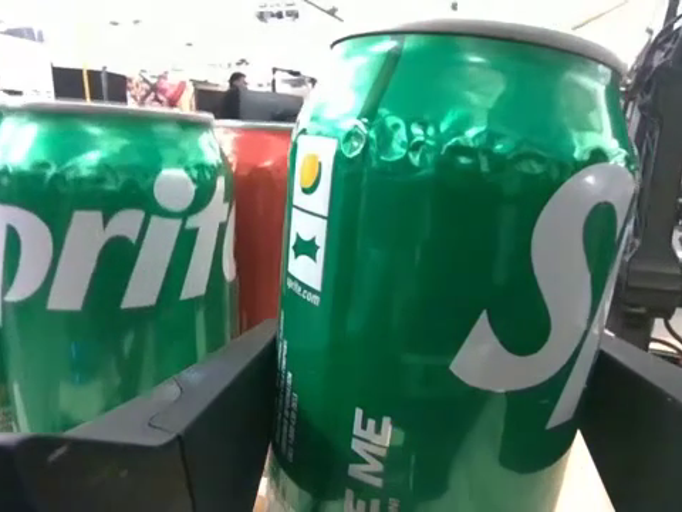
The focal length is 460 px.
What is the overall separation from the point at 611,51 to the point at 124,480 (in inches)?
3.39

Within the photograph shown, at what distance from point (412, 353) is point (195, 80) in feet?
18.564

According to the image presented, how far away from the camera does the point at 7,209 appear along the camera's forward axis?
117mm

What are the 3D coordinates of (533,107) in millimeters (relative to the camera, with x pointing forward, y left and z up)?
(62, -27, 21)

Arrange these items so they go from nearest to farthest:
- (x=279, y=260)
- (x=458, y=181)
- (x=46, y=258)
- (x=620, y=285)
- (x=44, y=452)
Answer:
1. (x=44, y=452)
2. (x=458, y=181)
3. (x=46, y=258)
4. (x=279, y=260)
5. (x=620, y=285)

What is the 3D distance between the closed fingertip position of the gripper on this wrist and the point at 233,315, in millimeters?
72

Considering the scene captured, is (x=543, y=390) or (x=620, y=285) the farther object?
(x=620, y=285)

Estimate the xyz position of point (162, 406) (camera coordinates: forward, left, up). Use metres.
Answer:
(0.067, 0.025, -0.021)

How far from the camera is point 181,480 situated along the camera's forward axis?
6.2cm

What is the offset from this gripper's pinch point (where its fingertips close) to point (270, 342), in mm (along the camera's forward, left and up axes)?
(-14, 34, 3)

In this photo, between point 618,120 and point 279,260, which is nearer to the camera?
point 618,120

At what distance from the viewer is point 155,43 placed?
5.056 m

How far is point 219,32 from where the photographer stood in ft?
16.695

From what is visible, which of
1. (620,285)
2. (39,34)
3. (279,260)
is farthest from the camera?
(39,34)

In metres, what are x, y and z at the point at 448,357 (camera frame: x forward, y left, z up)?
(0.069, -0.016, -0.015)

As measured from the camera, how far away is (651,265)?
21.60 inches

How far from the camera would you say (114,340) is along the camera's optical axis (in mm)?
123

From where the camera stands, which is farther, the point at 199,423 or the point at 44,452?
the point at 199,423

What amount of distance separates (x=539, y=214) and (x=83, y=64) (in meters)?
5.951

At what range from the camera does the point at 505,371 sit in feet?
0.229

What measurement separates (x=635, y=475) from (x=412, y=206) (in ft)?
0.198

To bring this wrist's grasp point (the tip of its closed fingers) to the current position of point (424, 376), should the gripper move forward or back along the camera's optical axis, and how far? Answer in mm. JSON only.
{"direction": "back", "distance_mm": 38}

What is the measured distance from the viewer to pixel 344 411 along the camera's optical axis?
0.248 feet

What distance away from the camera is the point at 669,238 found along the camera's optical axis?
21.55 inches

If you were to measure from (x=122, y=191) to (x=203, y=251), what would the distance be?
0.026 metres

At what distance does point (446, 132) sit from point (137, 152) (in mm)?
85

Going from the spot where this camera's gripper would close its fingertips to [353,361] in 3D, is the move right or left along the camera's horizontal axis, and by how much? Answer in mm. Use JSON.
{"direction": "left", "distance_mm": 18}
